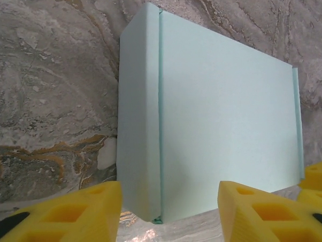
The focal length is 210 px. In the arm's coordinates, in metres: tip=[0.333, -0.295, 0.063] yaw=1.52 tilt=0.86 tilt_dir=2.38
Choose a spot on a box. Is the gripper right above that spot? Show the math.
Box: pixel (228, 129)
Spot straight below the gripper: (162, 190)
Offset right in the image ≈ 0.047 m
Offset up in the image ≈ 0.031 m
Image right, in the arm's axes = (cos(yaw), sin(yaw)) = (cos(1.52), sin(1.52)) = (0.051, 0.999)
Image up, in the arm's axes = (-sin(yaw), cos(yaw)) = (-0.999, 0.051)
Move = offset right · image right + offset up · image up = 0.047 · (0.051, 0.999) + 0.031 · (-0.999, 0.051) = (-0.029, 0.049) m
Goal = tip + move = (0.333, -0.295) + (-0.029, 0.049) = (0.304, -0.246) m
Distance to move = √((-0.029)² + 0.049²) = 0.057 m
Lined up (within 0.02 m)? 0.057 ≥ 0.02, so no
